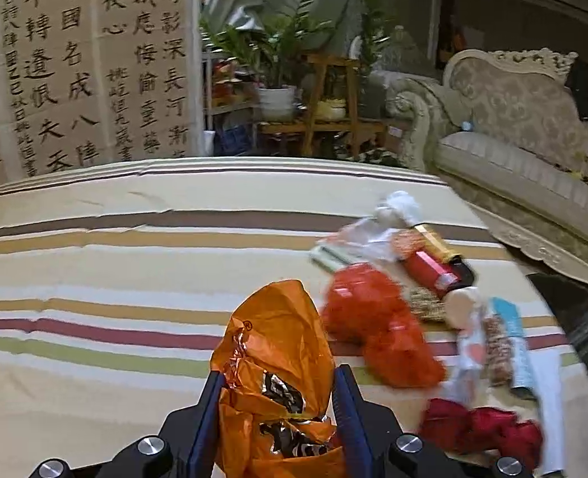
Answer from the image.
Operator: Compute the norm of the vector from the point at <4, 222> to the striped tablecloth at <50, 311>. Use centimeters. A rough figure will do. Return JSON.
Robot: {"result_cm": 24}
Operator: Compute the norm of the vector from the crumpled orange foil wrapper at <280, 423> to the point at <35, 283>. Use centimeters. A rough figure will do. Return JSON.
Robot: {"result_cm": 25}
Operator: Compute the norm of the vector from the point at <58, 341> to the point at <96, 105>. Use centimeters. A rough figure will do. Return JSON.
Robot: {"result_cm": 88}
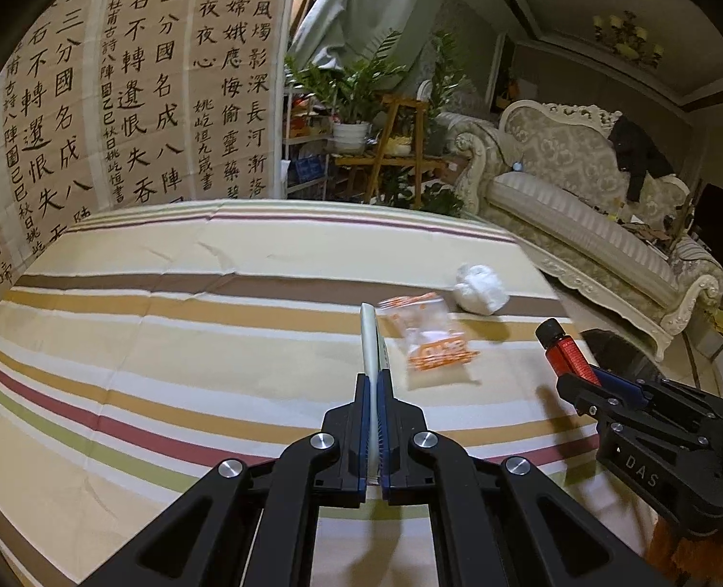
Operator: Compute the norm of the vector from the wooden stand at <398, 145> to the striped tablecloth at <176, 333>. Use centimeters. A rough figure will do. Return JSON.
Robot: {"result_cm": 121}
Operator: Compute the norm of the vector from the point at <381, 135> to the ornate cream sofa at <586, 198>. Use centimeters. A rough figure will do. Return JSON.
Robot: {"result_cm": 148}
Operator: Compute the norm of the vector from the point at <536, 113> to the point at <607, 162>. Use centimeters. A rough figure will do. Return JSON.
Robot: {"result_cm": 63}
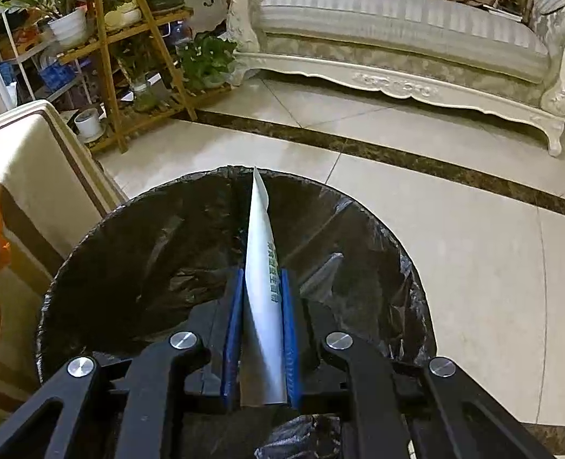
Operator: Compute the norm of the vector from the white tube at <262, 278> to the bin at <165, 256>. Use centimeters. A rough figure will do. Return JSON.
Robot: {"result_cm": 23}
Operator: Compute the norm of the vector from the point at <239, 83> to the point at <388, 374>. Use centimeters. A rough figure will do. Return JSON.
Robot: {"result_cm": 167}
Operator: Compute the norm of the vector from the point at <304, 205> to the point at <168, 83>. Use centimeters. A rough figure will do. Return JSON.
Robot: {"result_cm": 133}
